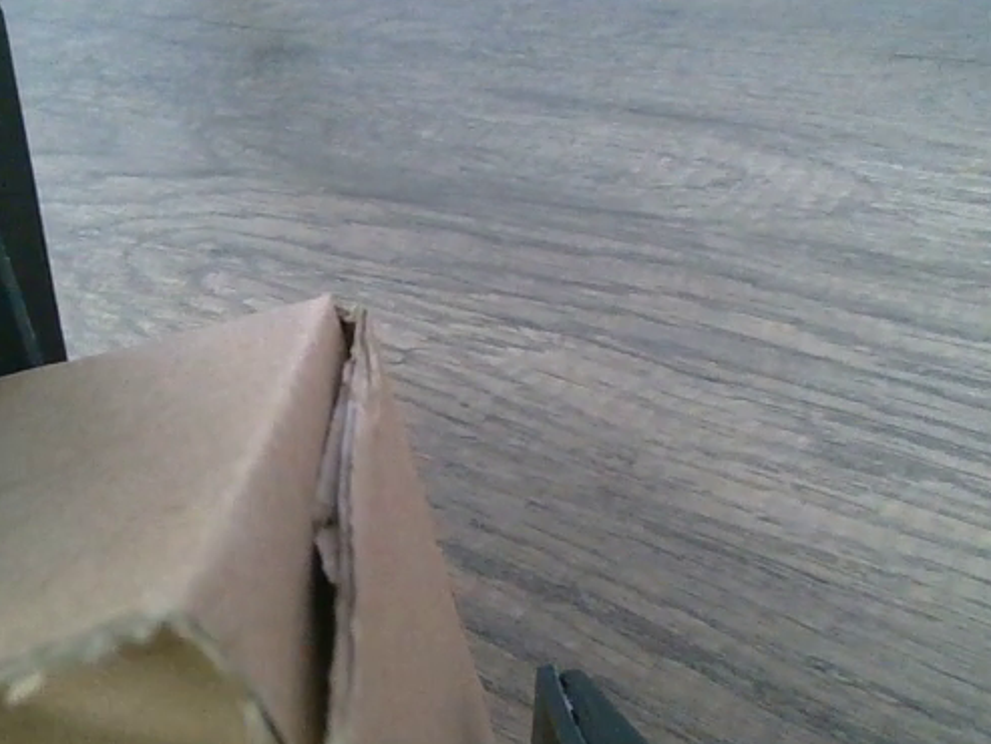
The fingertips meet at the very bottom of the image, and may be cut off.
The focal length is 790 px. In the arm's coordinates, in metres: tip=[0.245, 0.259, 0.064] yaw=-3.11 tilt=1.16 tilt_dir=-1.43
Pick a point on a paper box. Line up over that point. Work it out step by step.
Paper box: pixel (169, 582)
Spot straight below the gripper: (453, 719)
Offset right in the picture ≈ -0.002 m
Offset up in the picture ≈ -0.012 m (measured parallel to the ground, though from here the point appears above the landing spot)
Picture right, in the arm's axes = (cos(yaw), sin(yaw)) = (cos(-3.11), sin(-3.11)) = (-1.000, -0.032)
Picture up, in the arm's axes = (-sin(yaw), cos(yaw)) = (0.032, -1.000)
Move = offset right × picture right + offset up × picture up = -0.002 × (-1.000, -0.032) + (-0.012) × (0.032, -1.000) = (0.002, 0.012) m
Target = tip + move = (0.245, 0.259) + (0.002, 0.012) = (0.247, 0.271) m
Length of the move = √(0.002² + 0.012²) = 0.012 m
Lined up already (within 0.02 m)? 0.012 < 0.02, so yes
